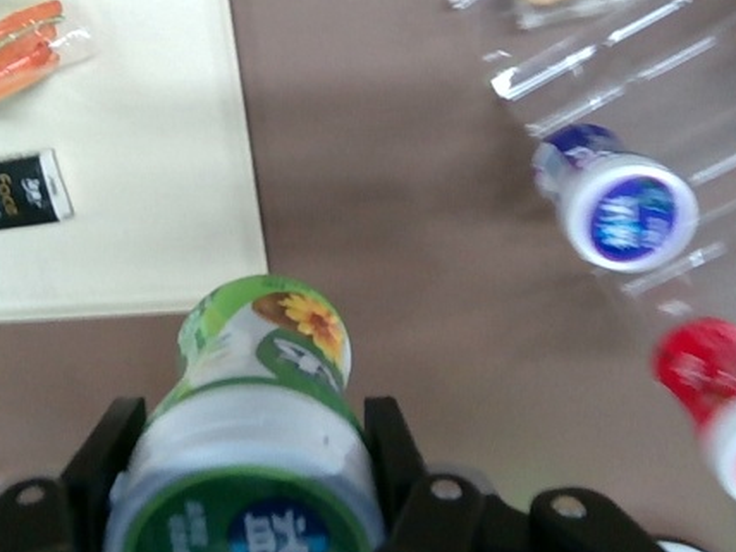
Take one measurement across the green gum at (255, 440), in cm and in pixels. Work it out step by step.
True span ~ 4.4 cm
Endpoints: (138, 440), (363, 440)
Span in the image = 363 - 138 = 225 px
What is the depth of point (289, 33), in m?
0.466
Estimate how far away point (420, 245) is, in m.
0.510
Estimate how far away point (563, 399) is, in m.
0.545
